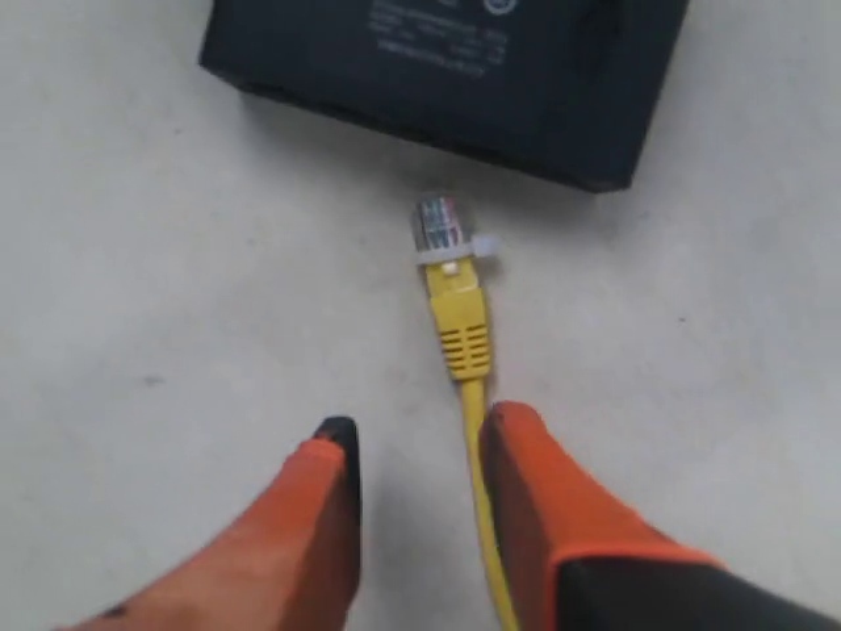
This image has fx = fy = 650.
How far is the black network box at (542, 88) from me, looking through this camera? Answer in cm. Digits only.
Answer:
11.1
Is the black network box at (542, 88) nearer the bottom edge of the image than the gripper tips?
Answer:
no
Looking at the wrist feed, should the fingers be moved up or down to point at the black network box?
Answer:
up
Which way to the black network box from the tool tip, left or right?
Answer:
right
